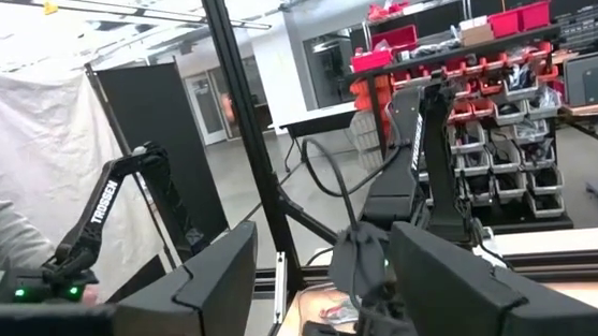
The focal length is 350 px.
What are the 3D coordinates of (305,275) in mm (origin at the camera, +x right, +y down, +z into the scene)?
(15, 265, 845)

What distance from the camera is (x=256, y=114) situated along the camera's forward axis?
2.404 feet

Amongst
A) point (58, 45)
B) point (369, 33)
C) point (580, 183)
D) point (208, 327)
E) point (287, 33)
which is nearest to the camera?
point (208, 327)

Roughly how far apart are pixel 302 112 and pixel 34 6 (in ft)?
11.59

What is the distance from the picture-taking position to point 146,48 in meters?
4.25

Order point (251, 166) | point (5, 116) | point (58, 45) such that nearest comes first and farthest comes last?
point (251, 166) → point (5, 116) → point (58, 45)

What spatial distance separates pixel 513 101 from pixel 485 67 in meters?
0.26

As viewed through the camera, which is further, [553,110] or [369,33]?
[369,33]

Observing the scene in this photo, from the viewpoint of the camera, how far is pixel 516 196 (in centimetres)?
217.9

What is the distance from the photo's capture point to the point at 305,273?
33.45 inches

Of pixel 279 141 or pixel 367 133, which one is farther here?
pixel 279 141

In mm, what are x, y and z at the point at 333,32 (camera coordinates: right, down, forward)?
(489, -1939, 5013)

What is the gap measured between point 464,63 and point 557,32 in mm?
471

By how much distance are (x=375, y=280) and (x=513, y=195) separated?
2224mm

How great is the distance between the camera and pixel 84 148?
2.32 meters

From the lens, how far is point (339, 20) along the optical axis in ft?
16.23

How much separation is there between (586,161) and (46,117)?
164.04 inches

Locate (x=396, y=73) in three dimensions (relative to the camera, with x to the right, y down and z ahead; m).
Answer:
(0.668, -0.646, 2.398)

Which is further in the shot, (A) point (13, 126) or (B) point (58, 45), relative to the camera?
(B) point (58, 45)

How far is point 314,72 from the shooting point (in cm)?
527.2

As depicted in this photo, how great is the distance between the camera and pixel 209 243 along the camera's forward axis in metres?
0.88

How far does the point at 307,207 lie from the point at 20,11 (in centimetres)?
296.2

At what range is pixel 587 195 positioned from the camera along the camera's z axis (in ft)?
8.07
